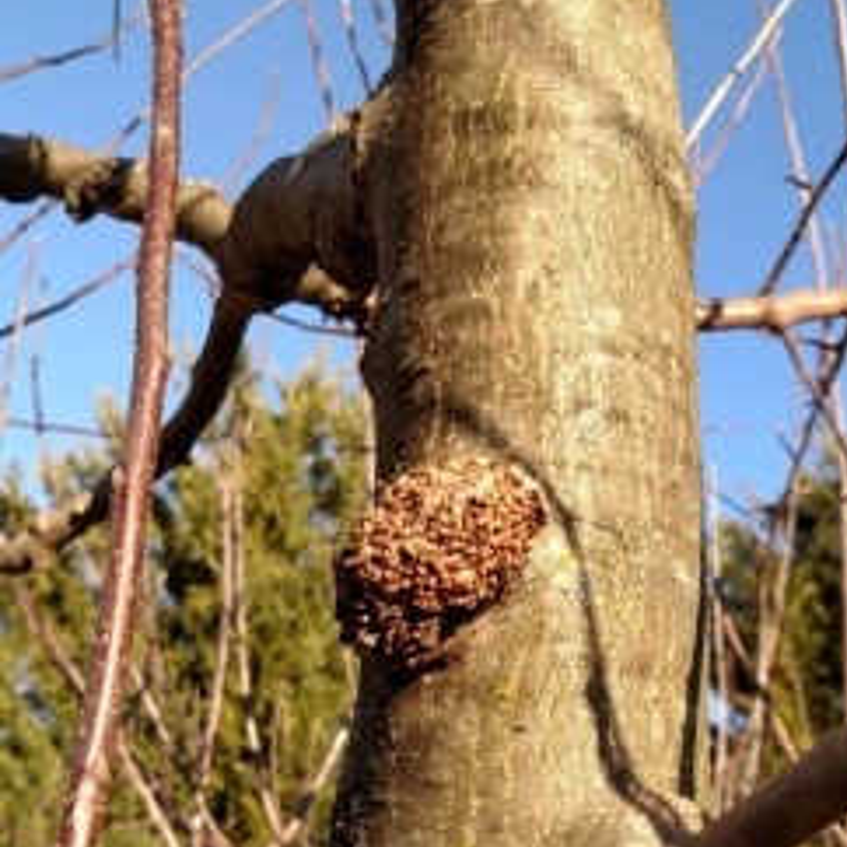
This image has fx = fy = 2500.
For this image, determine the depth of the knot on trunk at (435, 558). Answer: About 0.462 meters
